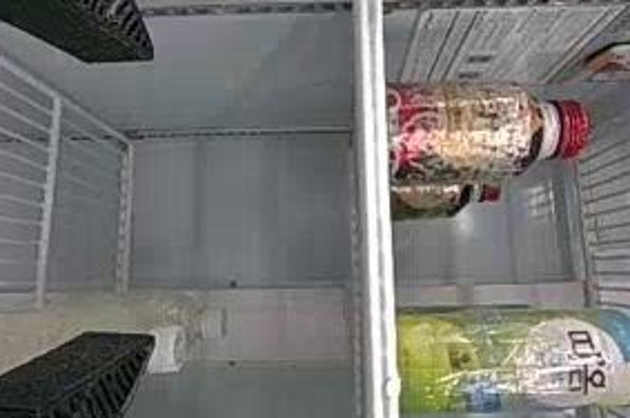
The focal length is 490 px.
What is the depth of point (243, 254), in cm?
60.7
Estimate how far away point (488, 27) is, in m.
0.352
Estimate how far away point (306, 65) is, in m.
0.411
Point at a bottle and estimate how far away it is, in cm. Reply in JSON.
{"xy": [495, 359], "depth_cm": 26.3}
